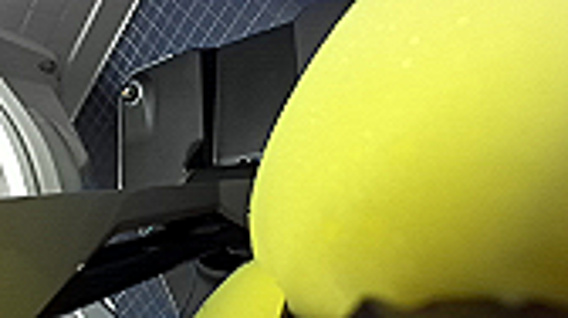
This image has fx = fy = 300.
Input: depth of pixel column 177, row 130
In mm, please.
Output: 572 mm
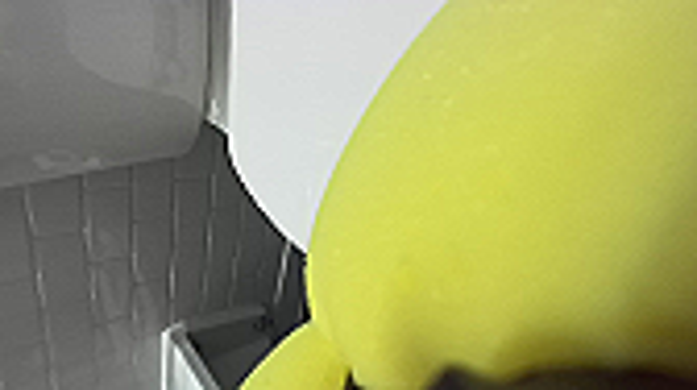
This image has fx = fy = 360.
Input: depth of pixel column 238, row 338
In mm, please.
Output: 1046 mm
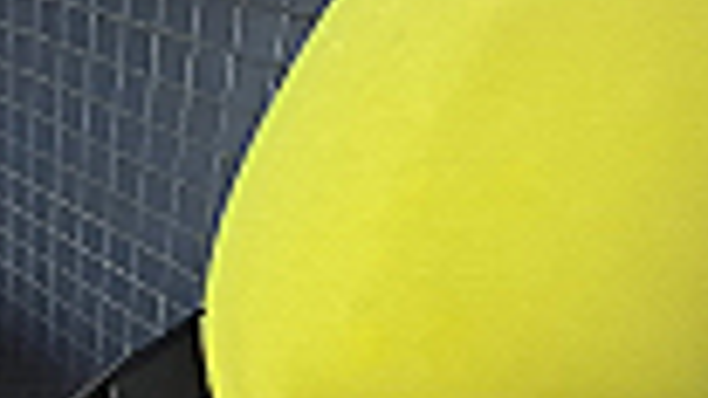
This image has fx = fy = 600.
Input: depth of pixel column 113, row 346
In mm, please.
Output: 792 mm
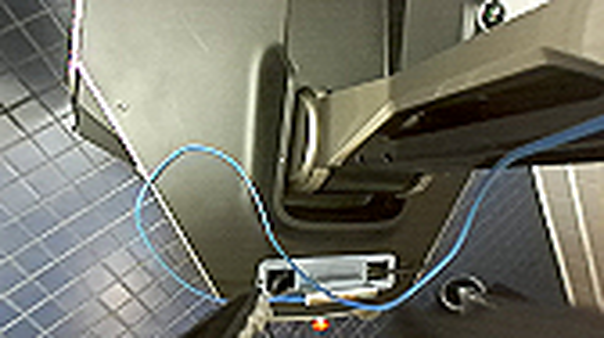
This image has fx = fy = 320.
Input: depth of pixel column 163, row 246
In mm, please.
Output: 693 mm
